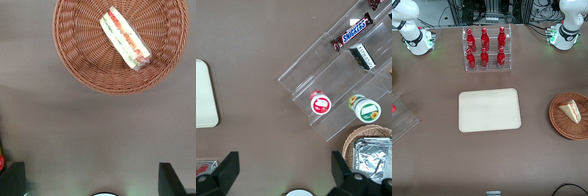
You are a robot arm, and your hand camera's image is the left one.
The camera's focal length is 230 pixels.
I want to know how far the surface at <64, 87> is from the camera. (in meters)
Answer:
0.600
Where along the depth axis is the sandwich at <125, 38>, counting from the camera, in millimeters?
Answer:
451
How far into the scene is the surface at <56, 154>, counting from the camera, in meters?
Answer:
0.682
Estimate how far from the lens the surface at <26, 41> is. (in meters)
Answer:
0.563
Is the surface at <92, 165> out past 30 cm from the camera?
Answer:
Yep.
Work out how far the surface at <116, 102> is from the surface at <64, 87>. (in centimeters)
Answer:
14.2
